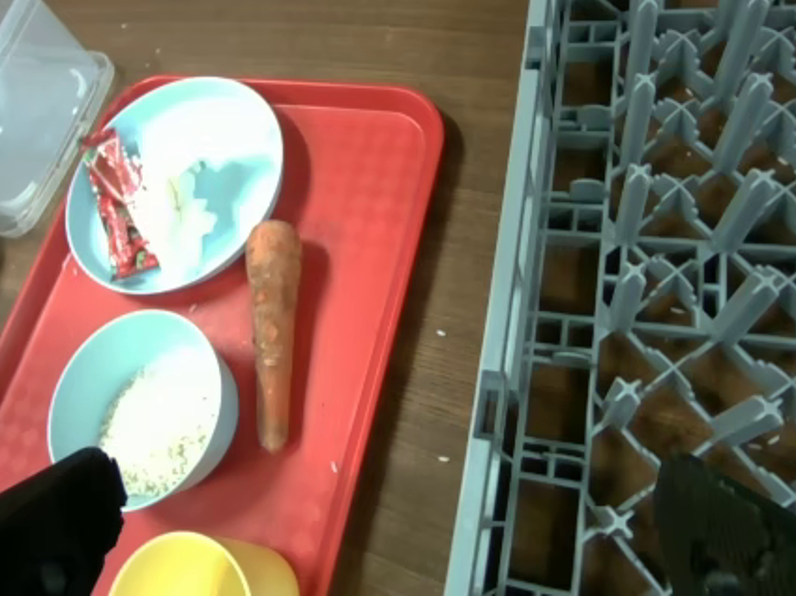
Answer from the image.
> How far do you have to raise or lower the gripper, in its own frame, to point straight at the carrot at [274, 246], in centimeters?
Move 8.4 cm down.
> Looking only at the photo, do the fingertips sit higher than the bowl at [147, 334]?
No.
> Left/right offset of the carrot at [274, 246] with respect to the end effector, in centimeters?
Something like 7.2 cm to the left.
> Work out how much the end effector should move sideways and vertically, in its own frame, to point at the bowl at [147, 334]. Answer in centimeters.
The gripper should go 15.4 cm to the left and 13.6 cm down.
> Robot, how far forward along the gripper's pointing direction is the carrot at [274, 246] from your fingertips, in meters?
0.285 m from the fingertips.
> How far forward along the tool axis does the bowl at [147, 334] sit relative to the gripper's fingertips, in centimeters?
26.1 cm in the pointing direction.
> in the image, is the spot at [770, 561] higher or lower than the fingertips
The spot at [770, 561] is lower in the image.
